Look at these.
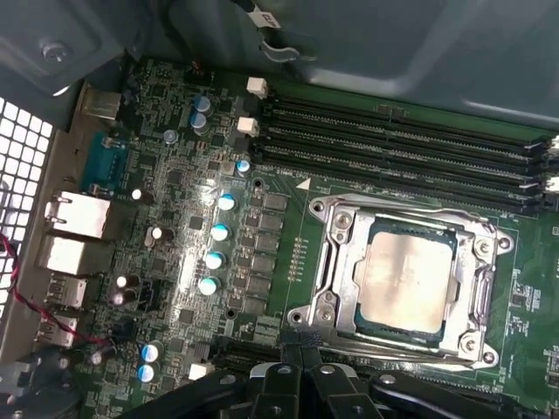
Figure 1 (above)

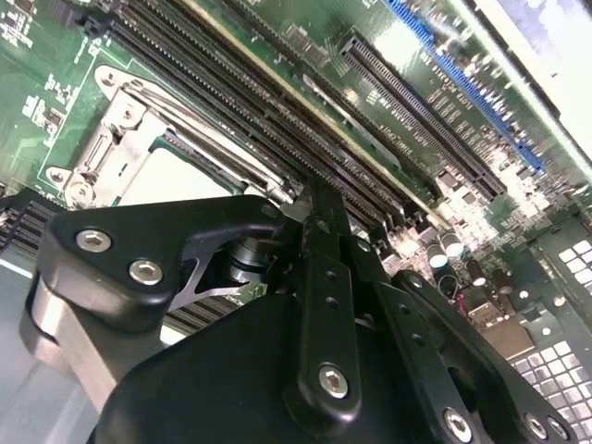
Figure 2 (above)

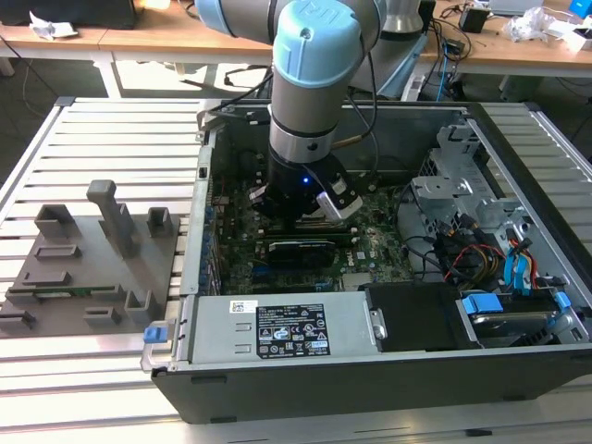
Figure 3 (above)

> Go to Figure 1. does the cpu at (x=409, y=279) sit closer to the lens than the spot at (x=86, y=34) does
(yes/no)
No.
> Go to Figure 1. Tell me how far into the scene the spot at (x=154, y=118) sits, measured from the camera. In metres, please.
0.184
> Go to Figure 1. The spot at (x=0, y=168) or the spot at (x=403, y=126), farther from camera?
spot at (x=403, y=126)
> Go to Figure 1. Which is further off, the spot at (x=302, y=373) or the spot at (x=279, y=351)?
spot at (x=279, y=351)
